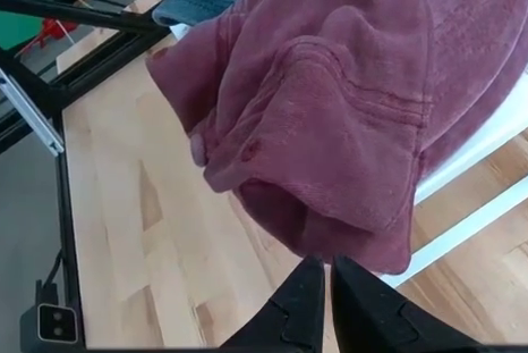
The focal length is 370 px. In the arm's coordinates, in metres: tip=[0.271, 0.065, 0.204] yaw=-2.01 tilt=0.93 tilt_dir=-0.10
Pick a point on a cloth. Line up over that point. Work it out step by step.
Cloth: at (330, 92)
Going straight down, the gripper lands at: (421, 350)
Error right in the image ~ 0.007 m, after correcting for the viewing angle (in raw pixels, the point is left of the landing spot)
Error up in the image ~ 0.058 m
Image right, in the arm's axes = (cos(yaw), sin(yaw)) = (cos(-2.01), sin(-2.01)) = (-0.425, -0.905)
Image up, in the arm's axes = (-sin(yaw), cos(yaw)) = (0.905, -0.425)
Move = error right * image right + error up * image up = 0.007 * (-0.425, -0.905) + 0.058 * (0.905, -0.425) = (0.050, -0.031) m
Target = tip + move = (0.271, 0.065) + (0.050, -0.031) = (0.321, 0.034) m
Distance to move = sqrt(0.050**2 + (-0.031)**2) = 0.059 m
Lined up to begin with (within 0.02 m)? 0.059 >= 0.02, so no
